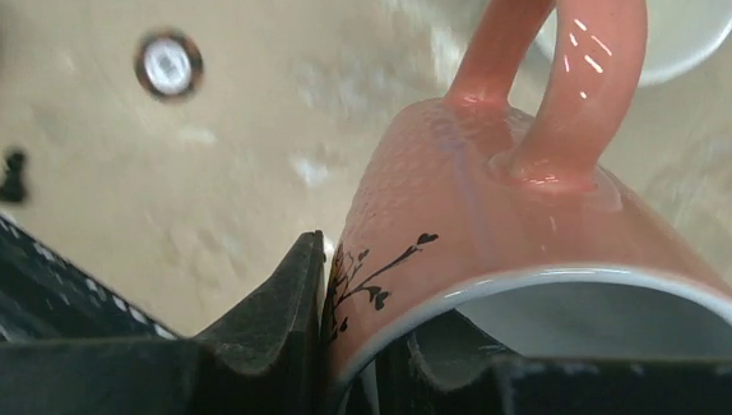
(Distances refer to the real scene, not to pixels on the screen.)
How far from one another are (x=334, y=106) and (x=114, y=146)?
13.6 cm

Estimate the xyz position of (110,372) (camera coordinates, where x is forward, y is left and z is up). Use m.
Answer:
(0.035, 0.016, -0.010)

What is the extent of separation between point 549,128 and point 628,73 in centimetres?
1.4

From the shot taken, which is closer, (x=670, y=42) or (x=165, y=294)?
(x=670, y=42)

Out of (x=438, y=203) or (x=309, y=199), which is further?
(x=309, y=199)

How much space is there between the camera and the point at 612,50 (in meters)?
0.08

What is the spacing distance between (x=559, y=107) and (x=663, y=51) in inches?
5.83

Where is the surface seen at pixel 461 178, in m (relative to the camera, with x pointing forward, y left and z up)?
(0.105, -0.018, 0.006)

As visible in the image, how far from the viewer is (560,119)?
0.09 meters

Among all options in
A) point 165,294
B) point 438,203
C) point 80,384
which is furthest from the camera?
point 165,294

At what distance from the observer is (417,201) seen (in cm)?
10.6

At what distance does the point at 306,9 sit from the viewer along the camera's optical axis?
0.988 feet

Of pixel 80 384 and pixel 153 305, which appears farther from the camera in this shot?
pixel 153 305

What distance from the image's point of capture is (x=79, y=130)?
32.6 centimetres

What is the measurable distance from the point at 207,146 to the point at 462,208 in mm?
256

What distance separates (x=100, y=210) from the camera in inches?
13.35

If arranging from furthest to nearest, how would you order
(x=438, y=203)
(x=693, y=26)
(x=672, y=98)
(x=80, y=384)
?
(x=672, y=98) > (x=693, y=26) > (x=438, y=203) > (x=80, y=384)

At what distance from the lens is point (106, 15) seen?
30.7cm

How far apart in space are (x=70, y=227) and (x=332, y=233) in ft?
0.54

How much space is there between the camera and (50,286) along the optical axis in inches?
13.83

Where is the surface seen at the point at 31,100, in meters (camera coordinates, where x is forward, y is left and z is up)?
(0.322, 0.200, 0.064)

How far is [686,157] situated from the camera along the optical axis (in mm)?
313

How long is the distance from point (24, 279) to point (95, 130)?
110 mm
